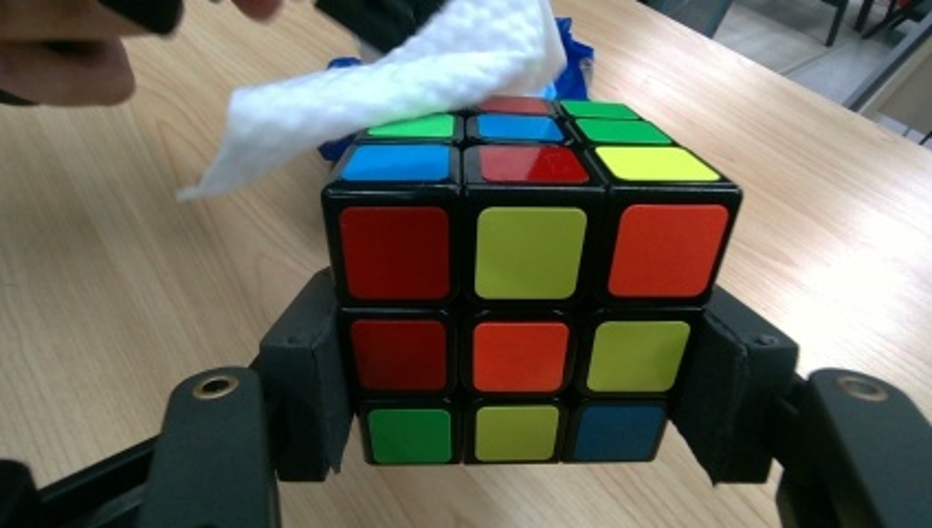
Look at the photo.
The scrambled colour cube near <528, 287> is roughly 6 cm across.
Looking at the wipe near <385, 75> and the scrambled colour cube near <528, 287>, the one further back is the wipe.
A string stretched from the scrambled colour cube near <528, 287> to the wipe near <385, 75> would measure 7 cm.
